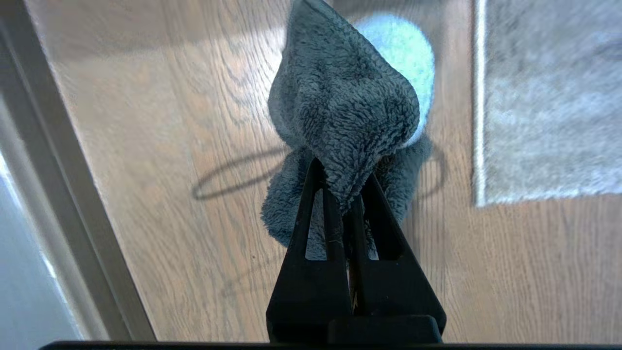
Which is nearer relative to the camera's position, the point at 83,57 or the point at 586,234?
the point at 83,57

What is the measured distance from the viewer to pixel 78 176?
0.326 metres

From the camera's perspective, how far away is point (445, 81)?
287 millimetres

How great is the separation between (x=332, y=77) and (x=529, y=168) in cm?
27.9

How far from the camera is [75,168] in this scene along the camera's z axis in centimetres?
32.2

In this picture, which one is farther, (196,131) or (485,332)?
(485,332)

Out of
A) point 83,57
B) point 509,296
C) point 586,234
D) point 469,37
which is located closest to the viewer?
point 469,37

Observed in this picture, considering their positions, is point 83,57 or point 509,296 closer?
point 83,57

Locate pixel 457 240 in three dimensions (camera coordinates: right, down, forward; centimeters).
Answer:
(15.8, 6.5, 34.6)

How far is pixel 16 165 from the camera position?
0.273 meters

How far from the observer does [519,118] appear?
290 millimetres

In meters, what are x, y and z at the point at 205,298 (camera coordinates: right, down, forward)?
(-0.133, 0.146, 0.394)

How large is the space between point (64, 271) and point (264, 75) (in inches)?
10.69

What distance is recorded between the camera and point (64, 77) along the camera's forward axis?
1.011 feet

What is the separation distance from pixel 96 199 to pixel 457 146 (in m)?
0.382

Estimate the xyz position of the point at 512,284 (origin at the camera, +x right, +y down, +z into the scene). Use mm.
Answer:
(229, 119, 362)

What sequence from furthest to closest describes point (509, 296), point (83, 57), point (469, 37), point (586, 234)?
point (509, 296) > point (586, 234) > point (83, 57) > point (469, 37)

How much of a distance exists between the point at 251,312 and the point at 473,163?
0.309m

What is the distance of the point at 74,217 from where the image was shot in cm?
31.6

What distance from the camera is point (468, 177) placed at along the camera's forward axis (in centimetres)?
31.8

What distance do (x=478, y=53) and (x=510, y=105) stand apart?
56mm

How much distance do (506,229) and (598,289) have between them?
0.444 ft

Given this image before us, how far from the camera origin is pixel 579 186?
0.309 metres
